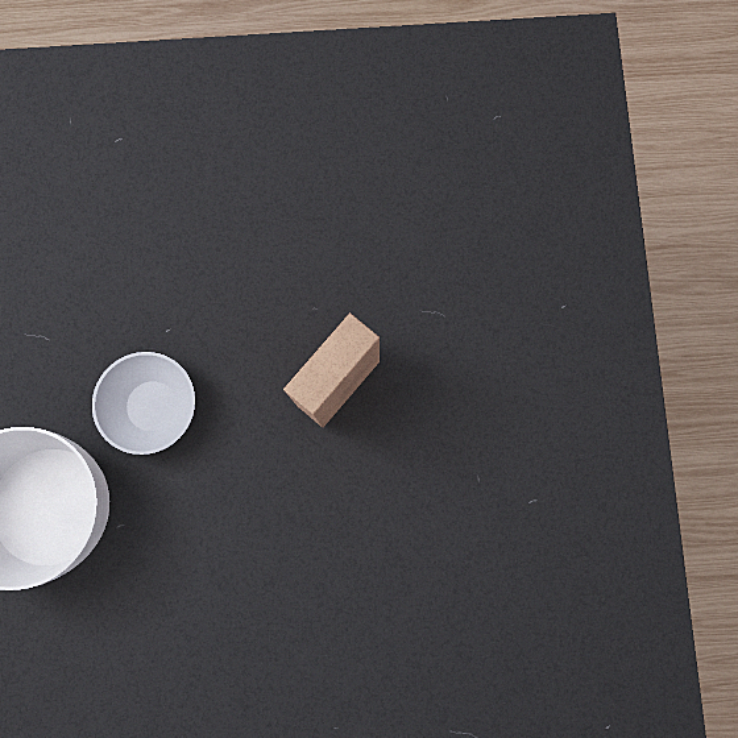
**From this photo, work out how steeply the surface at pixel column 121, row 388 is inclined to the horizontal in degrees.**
46°.

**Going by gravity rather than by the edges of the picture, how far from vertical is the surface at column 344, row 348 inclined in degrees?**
90°.

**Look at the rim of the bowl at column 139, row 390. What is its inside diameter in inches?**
4 inches.

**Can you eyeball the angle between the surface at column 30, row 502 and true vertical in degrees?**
90°.

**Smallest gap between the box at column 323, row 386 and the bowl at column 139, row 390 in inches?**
4 inches.

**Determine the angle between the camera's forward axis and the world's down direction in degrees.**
10°.

